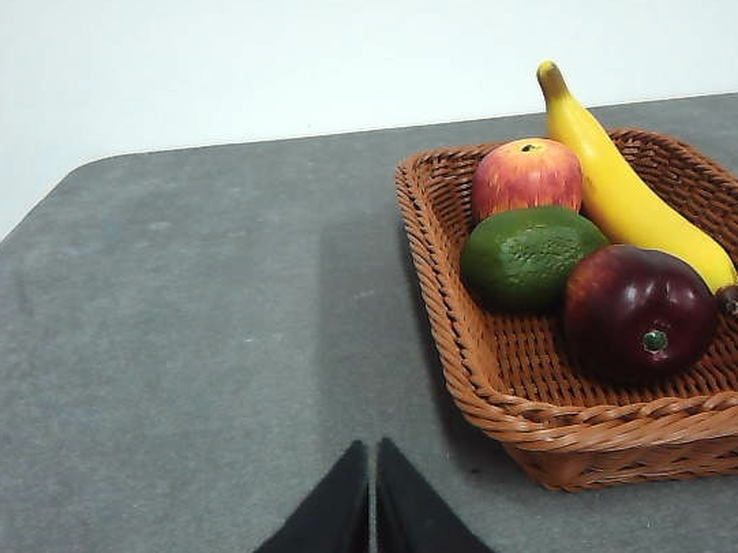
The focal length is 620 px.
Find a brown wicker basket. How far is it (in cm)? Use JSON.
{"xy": [579, 432], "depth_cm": 20.4}
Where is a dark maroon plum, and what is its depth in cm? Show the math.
Location: (640, 312)
Edge pixels: (633, 381), (648, 251)
Size in pixels = sqrt((648 - 633)^2 + (381 - 251)^2) = 131 px
Actual size ≈ 5.9 cm
Distance = focal length * actual size / size in pixels = 620 * 5.9 / 131 = 27.9 cm
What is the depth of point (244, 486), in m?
0.271
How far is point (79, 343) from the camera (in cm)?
37.4
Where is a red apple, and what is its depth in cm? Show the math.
Location: (528, 172)
Edge pixels: (472, 183), (579, 171)
Size in pixels = sqrt((579 - 472)^2 + (183 - 171)^2) = 108 px
Actual size ≈ 6.3 cm
Distance = focal length * actual size / size in pixels = 620 * 6.3 / 108 = 36.2 cm
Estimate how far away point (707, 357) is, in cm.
30.7
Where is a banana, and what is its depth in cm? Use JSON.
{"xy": [622, 205], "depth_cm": 36.4}
